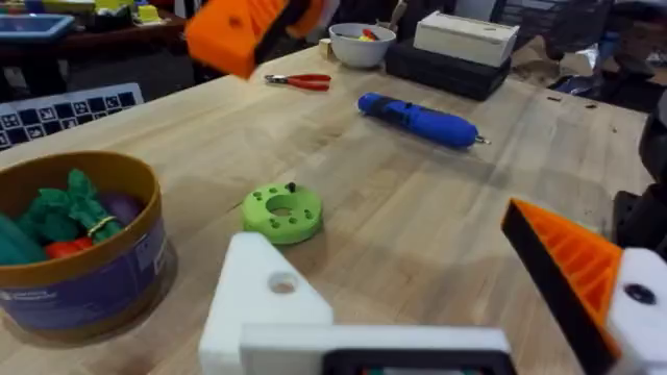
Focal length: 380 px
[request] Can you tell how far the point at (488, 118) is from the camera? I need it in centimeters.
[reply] 69.3cm
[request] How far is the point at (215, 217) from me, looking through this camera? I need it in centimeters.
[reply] 42.3cm
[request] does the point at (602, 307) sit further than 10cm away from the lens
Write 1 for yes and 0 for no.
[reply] 1
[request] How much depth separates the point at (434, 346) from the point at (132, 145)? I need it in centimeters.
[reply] 43.2cm
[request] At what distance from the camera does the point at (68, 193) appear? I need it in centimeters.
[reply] 30.3cm
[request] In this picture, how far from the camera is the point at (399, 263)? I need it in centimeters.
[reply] 38.8cm
